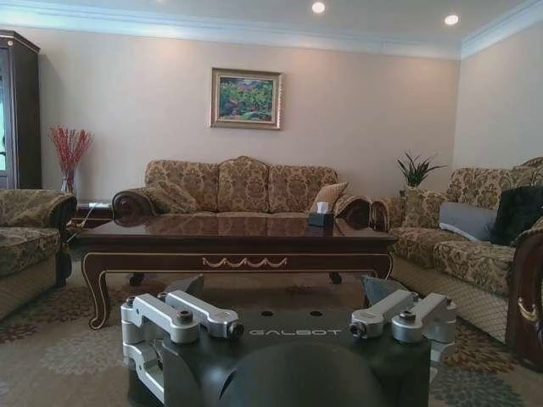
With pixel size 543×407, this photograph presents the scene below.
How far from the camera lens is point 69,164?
3401 mm

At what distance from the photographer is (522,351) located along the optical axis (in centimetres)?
148.9

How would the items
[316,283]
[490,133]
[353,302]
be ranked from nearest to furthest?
[353,302]
[316,283]
[490,133]

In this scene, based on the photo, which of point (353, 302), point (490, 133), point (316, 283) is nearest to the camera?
point (353, 302)

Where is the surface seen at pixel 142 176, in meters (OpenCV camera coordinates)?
(-1.382, -0.321, 3.674)

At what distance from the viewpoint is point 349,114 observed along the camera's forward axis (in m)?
3.874

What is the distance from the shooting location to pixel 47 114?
3487 mm

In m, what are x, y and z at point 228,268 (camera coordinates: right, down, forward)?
(-0.208, 0.335, 1.776)

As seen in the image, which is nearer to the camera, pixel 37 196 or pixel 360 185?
pixel 37 196

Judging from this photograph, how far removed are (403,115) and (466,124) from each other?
2.417 feet

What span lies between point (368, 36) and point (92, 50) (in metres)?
3.070

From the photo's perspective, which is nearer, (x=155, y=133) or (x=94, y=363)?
(x=94, y=363)

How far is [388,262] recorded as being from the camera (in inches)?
74.09

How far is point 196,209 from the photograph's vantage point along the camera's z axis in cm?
309.2

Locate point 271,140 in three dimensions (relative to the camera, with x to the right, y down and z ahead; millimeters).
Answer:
(38, -748, 3804)

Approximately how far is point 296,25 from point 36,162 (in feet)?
10.328

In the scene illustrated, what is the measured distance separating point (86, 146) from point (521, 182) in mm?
3897

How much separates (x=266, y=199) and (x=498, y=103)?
263.3 centimetres

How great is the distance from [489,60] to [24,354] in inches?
183.74

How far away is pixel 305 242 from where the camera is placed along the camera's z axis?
5.899ft

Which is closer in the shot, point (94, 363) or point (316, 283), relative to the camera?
point (94, 363)

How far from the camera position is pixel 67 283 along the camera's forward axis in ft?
7.789

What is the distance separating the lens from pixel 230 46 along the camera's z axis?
12.008 feet
